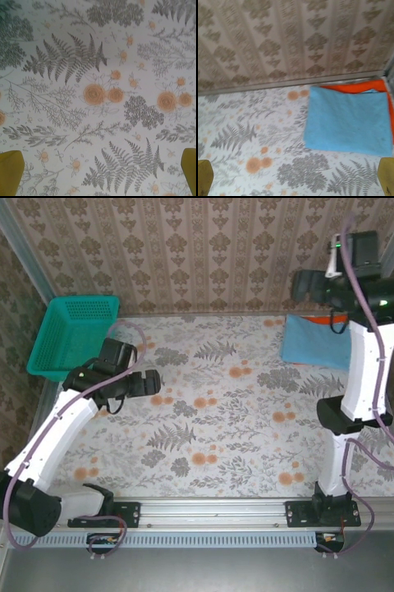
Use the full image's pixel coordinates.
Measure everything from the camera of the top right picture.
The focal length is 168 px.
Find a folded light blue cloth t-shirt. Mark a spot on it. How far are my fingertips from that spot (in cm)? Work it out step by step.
Where the fingertips would meet: at (295, 166), depth ≈ 9.3 cm
Folded light blue cloth t-shirt: at (347, 119), depth ≈ 50.5 cm
Forward = object depth - fingertip depth = 50.5 - 9.3 = 41.2 cm
Right of the fingertips ≈ 16.4 cm
Down from the fingertips ≈ 1.7 cm
Straight-line distance = √(forward² + right² + down²) = √(41.2² + 16.4² + 1.7²) = 44.4 cm
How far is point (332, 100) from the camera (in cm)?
53.5
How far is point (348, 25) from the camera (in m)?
0.452
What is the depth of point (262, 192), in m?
0.471
